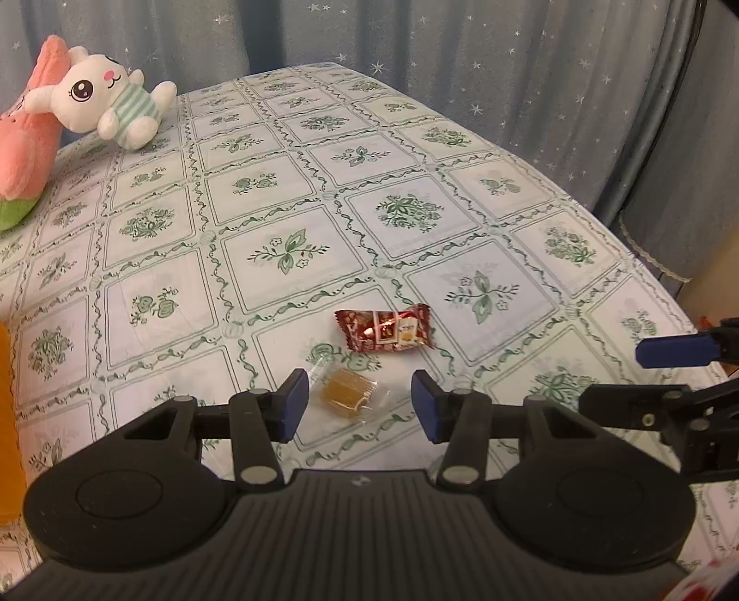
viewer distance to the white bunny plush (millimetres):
271
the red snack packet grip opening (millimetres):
22
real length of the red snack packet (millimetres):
48
